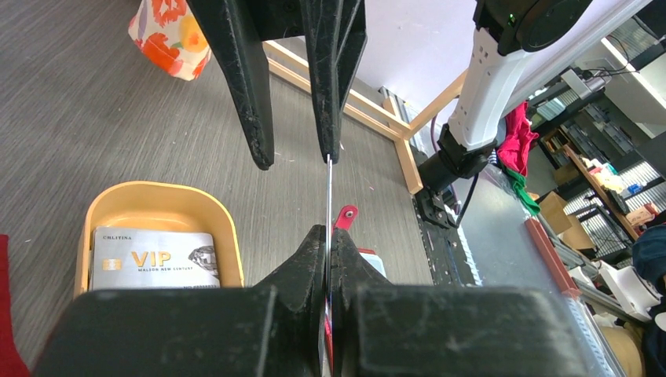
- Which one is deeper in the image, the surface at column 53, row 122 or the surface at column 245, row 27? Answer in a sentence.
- That would be the surface at column 53, row 122.
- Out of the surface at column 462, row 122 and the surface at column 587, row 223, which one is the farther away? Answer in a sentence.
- The farther one is the surface at column 587, row 223.
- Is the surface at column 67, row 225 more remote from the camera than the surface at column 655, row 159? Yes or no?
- no
